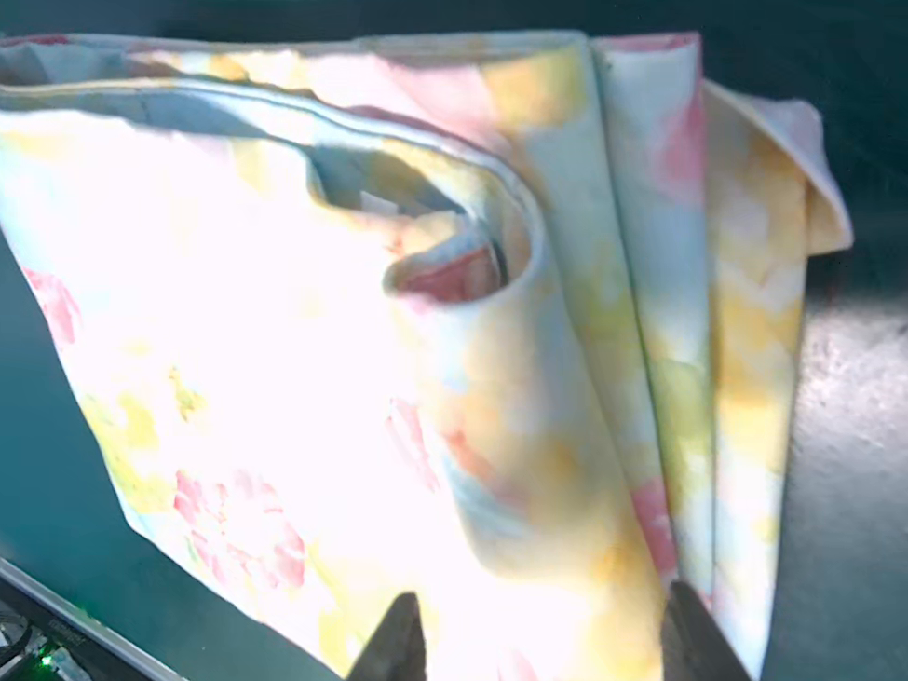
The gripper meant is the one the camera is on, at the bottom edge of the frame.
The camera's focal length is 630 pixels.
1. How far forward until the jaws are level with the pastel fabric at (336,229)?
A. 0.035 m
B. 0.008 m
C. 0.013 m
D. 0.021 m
A. 0.035 m
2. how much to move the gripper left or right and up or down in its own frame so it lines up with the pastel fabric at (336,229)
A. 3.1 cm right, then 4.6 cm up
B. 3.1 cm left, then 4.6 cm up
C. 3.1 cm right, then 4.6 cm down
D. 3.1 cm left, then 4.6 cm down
B. 3.1 cm left, then 4.6 cm up
